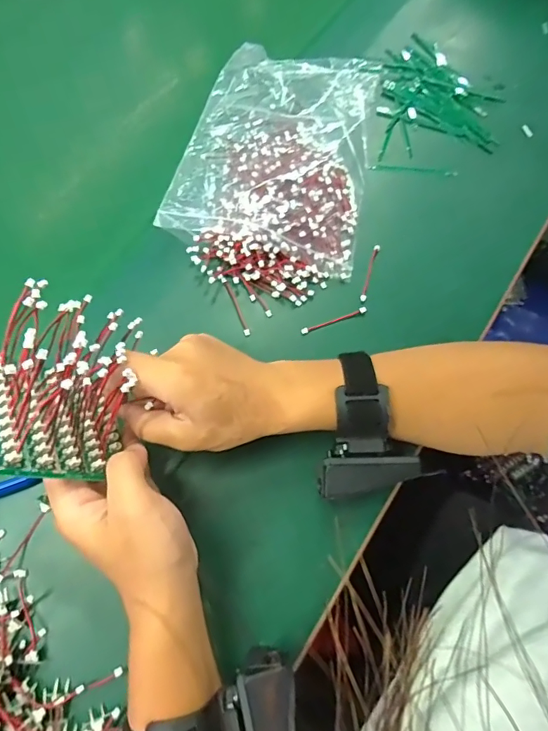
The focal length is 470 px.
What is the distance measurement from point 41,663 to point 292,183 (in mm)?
414

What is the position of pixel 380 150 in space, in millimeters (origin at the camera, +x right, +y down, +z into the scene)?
(104, -209, 456)

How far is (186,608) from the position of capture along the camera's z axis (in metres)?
0.271

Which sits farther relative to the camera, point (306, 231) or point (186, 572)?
point (306, 231)

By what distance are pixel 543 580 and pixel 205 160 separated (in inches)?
20.36

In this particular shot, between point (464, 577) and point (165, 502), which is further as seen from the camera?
point (464, 577)

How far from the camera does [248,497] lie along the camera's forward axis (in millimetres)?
360

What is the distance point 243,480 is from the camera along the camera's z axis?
0.362m

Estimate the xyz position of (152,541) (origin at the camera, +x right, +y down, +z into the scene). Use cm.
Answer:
(-6.7, 9.8, 26.0)

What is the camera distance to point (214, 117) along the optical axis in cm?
46.3

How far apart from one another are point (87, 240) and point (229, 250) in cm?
78.3

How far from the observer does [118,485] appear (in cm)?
27.0

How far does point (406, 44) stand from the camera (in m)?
0.504

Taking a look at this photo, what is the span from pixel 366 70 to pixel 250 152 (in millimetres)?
162

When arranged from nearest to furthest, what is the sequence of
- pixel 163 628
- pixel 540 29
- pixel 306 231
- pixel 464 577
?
pixel 163 628
pixel 306 231
pixel 464 577
pixel 540 29

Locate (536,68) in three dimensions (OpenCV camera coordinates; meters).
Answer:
(0.280, -0.317, 0.498)

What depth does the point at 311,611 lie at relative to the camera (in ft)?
1.105

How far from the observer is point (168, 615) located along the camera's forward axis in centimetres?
26.1

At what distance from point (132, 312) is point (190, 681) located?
0.960 m

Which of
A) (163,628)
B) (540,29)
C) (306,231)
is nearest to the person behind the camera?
(163,628)

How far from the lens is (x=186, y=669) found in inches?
10.26

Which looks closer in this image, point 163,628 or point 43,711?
point 163,628

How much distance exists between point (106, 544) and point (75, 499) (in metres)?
0.032
